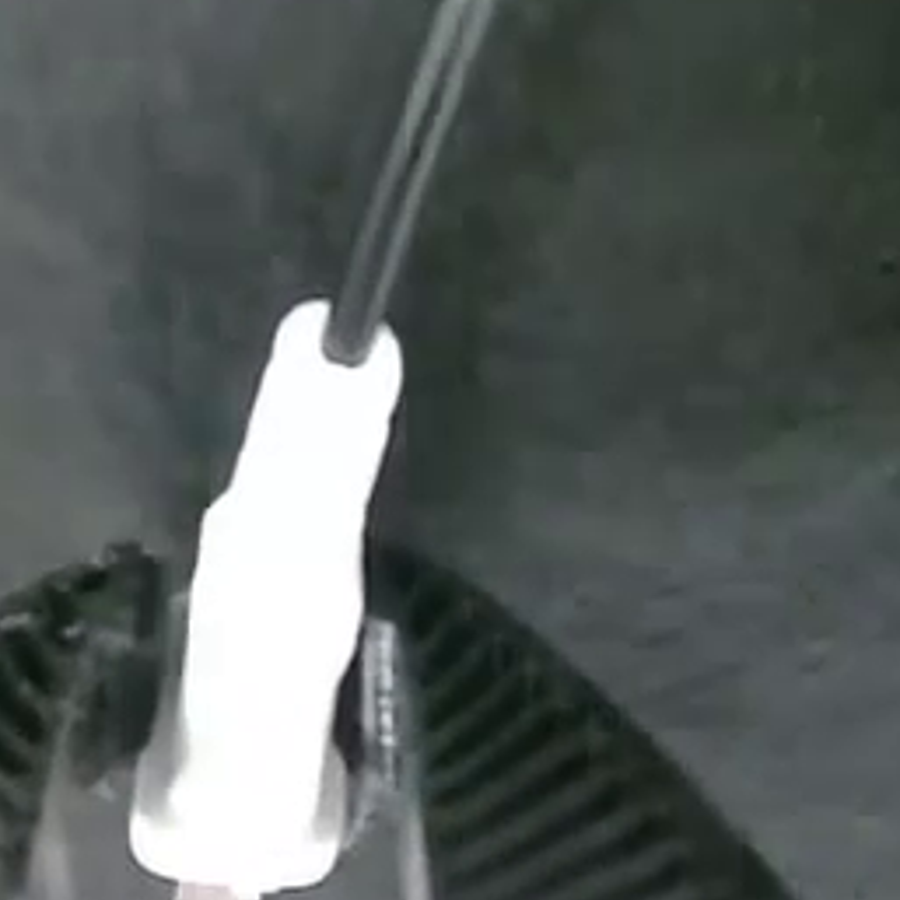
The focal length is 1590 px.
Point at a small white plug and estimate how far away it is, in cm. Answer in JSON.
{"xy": [246, 789], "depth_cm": 12.3}
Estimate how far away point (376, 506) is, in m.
0.138
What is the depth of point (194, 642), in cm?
12.3
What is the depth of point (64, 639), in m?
0.114
